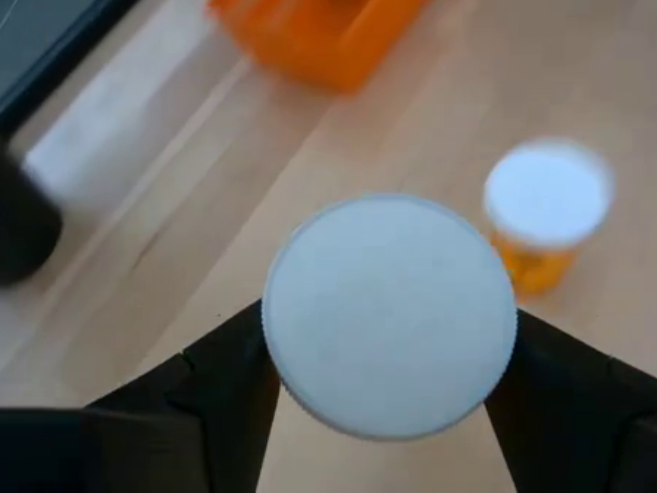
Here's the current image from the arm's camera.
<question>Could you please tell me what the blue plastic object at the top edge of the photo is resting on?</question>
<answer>It's orange, not blue, and rests on a wooden surface.</answer>
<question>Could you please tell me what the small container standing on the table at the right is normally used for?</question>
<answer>It is normally used for storing pills or medicine.</answer>
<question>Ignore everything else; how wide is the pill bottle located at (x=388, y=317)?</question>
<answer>0.049 meters, roughly.</answer>
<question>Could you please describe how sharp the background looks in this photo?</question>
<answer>The background looks blurry and out of focus.</answer>
